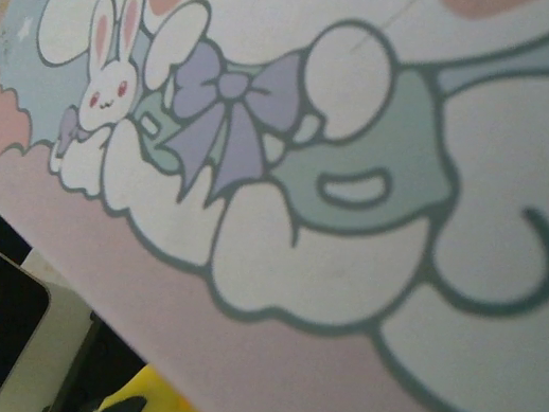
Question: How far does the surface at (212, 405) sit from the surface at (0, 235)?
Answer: The distance separating the surface at (0, 235) and the surface at (212, 405) is roughly 0.102 m.

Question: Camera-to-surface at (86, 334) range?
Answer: The depth at the surface at (86, 334) is 0.143 m.

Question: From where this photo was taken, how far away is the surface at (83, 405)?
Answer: As far as I can tell, the surface at (83, 405) is 0.135 m from the camera.

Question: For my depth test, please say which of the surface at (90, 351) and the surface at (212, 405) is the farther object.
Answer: Looking at the surface at (90, 351) and the surface at (212, 405), the one further back is the surface at (90, 351).

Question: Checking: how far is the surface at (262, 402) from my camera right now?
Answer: The photo places the surface at (262, 402) at a depth of 0.055 m.

